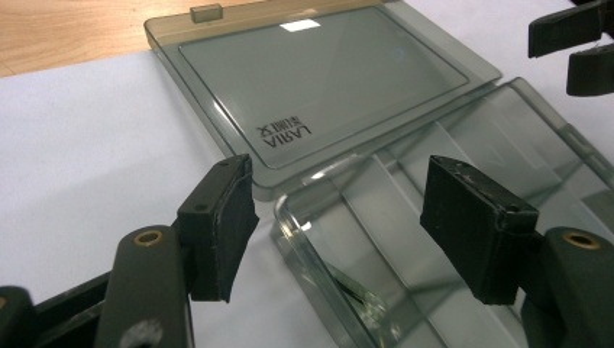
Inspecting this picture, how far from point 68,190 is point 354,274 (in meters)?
0.14

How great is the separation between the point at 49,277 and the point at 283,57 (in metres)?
0.17

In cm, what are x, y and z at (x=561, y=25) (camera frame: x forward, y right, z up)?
(20.1, 16.4, 9.6)

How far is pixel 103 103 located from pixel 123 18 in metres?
0.09

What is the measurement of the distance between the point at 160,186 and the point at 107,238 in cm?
3.1

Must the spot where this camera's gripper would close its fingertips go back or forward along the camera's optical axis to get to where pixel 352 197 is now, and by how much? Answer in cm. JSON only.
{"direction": "forward", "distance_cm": 5.5}

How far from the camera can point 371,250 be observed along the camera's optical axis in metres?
0.17

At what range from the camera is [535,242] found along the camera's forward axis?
63 mm

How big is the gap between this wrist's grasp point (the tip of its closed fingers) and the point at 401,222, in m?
0.06

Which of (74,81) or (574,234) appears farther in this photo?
(74,81)

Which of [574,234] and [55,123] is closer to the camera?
[574,234]

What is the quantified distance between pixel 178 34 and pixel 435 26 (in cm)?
22.2

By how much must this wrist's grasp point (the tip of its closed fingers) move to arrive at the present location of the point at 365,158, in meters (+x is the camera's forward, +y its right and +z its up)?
(0.031, 0.017, 0.009)

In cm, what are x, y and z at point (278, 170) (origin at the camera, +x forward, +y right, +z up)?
(15.0, -1.3, 0.2)

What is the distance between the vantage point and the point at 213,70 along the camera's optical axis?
0.18m

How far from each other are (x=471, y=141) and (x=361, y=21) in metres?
0.14

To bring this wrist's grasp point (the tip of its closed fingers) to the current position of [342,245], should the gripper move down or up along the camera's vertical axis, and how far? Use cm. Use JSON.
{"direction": "down", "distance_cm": 3.5}

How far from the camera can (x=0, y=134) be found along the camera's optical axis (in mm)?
142

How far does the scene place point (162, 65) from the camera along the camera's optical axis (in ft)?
0.60

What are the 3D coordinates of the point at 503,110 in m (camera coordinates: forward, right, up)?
(0.212, 0.133, 0.043)

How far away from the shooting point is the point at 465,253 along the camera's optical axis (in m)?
0.07

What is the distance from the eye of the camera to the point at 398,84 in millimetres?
234

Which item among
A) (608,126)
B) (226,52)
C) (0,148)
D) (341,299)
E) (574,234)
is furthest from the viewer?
(608,126)

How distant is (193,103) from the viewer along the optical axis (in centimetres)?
17.1

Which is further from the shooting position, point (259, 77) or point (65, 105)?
point (259, 77)

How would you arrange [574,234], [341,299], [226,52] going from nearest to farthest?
1. [574,234]
2. [341,299]
3. [226,52]

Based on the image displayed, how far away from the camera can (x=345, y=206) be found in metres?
0.17
